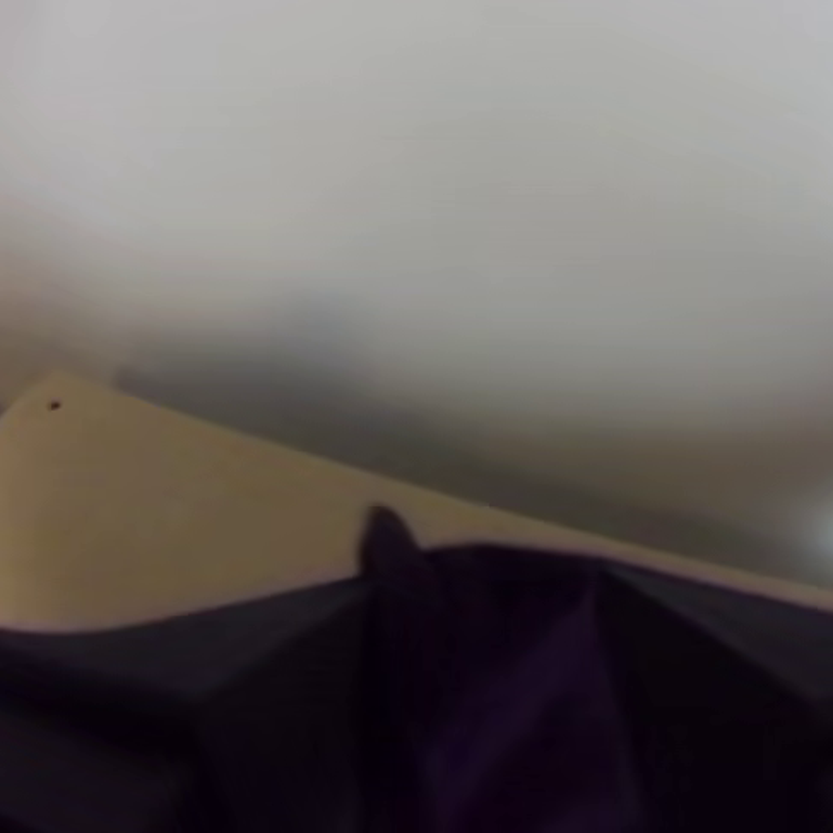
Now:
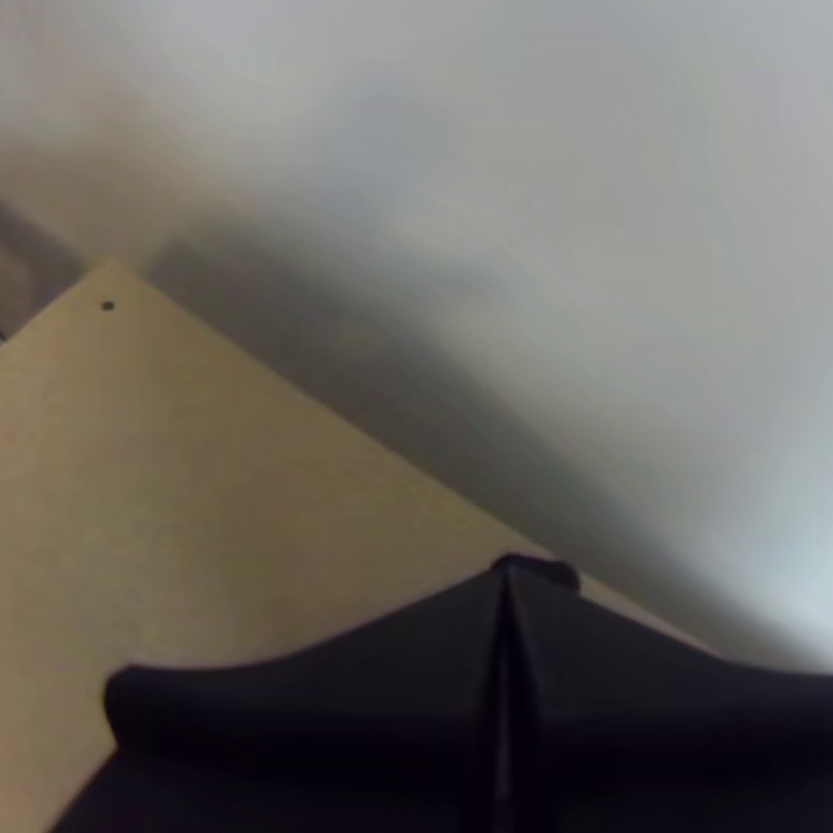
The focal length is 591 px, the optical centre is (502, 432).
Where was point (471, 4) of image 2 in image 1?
[306, 50]
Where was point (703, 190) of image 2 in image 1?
[568, 128]
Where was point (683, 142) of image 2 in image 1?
[531, 92]
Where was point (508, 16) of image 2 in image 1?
[341, 47]
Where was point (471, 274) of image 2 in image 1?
[392, 294]
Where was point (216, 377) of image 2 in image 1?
[167, 439]
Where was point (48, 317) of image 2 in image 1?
[4, 426]
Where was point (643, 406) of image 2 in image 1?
[604, 363]
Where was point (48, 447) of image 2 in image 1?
[15, 527]
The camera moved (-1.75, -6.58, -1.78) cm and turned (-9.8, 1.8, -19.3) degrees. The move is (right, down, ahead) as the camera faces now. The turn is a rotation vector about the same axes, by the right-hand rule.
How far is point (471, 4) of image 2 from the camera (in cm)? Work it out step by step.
Match in image 1: (306, 50)
Lens distortion: too large to triangulate
Depth: about 24.2 cm
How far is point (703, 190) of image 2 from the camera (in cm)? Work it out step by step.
Match in image 1: (568, 128)
Lens distortion: too large to triangulate
Depth: about 27.9 cm
